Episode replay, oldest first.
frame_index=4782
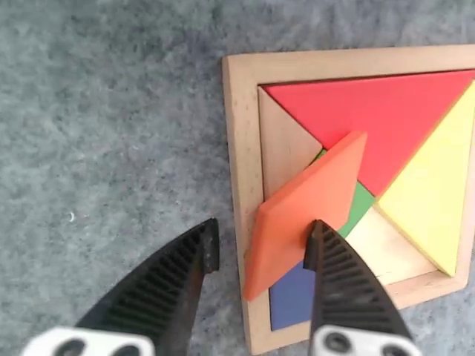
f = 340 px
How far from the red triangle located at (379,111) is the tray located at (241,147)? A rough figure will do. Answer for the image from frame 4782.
about 2 in
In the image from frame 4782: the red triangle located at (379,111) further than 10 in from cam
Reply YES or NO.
NO
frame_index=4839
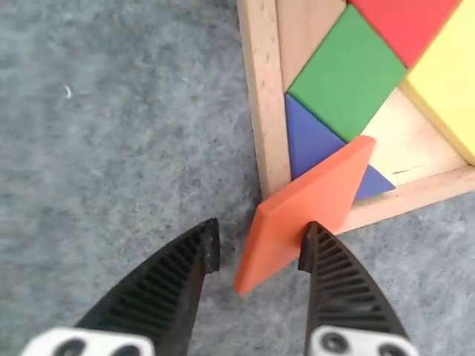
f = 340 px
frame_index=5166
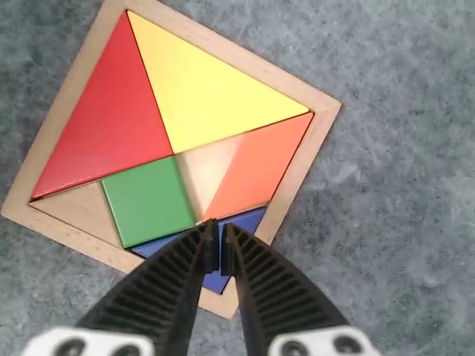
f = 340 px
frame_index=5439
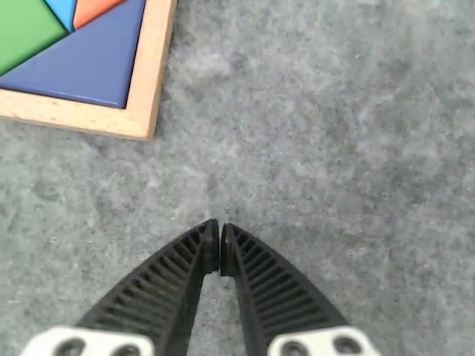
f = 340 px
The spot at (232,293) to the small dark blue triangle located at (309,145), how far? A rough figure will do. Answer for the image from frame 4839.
about 3 in
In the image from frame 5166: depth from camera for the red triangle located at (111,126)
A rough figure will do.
about 7 in
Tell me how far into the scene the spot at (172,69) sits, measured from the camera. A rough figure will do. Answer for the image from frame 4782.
about 4 in
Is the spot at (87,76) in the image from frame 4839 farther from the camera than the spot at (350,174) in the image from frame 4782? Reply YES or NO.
NO
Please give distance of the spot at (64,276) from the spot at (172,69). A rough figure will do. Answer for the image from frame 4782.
about 3 in
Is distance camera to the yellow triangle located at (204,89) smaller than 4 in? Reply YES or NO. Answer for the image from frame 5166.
NO
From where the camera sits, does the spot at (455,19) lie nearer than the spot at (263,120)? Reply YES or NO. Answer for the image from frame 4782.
NO
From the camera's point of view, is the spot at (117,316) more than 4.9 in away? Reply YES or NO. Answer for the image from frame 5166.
NO
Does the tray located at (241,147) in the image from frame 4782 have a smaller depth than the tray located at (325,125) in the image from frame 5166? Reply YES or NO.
YES
